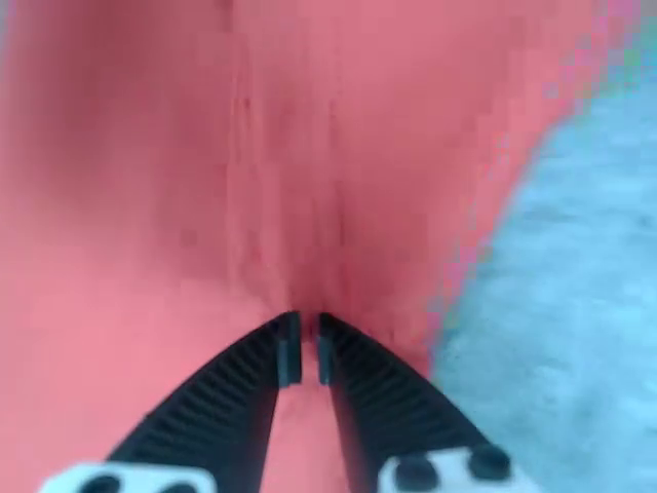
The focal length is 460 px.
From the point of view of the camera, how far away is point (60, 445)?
162 mm

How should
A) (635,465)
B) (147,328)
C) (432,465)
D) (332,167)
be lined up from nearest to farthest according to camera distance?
1. (432,465)
2. (332,167)
3. (147,328)
4. (635,465)

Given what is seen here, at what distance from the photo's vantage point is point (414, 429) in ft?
0.28

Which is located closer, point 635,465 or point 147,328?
point 147,328

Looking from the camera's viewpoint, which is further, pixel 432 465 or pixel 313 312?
pixel 313 312

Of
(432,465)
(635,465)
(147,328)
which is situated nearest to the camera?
(432,465)

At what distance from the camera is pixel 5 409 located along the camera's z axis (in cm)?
15.7

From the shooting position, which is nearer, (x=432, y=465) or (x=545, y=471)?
(x=432, y=465)

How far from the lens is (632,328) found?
5.73 inches

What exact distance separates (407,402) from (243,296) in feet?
0.21

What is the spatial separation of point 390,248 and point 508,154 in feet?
0.13

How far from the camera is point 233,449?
0.08m

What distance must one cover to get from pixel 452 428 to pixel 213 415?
0.151ft

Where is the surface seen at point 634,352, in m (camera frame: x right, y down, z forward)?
(0.099, 0.034, 0.149)

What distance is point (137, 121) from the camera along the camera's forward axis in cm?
12.3

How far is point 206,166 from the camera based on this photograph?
12.7cm

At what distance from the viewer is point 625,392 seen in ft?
0.51

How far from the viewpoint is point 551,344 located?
0.15m

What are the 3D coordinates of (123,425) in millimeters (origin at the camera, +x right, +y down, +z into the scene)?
(-69, 61, 158)

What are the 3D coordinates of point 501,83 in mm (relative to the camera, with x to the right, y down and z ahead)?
(43, -40, 114)

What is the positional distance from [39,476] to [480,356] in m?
0.16

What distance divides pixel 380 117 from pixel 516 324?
0.08 meters

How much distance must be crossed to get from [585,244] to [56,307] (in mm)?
160
